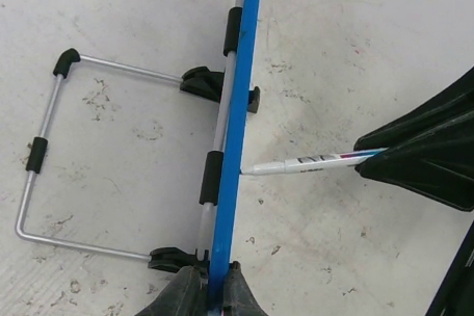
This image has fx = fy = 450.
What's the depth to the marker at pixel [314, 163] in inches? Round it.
Around 12 in.
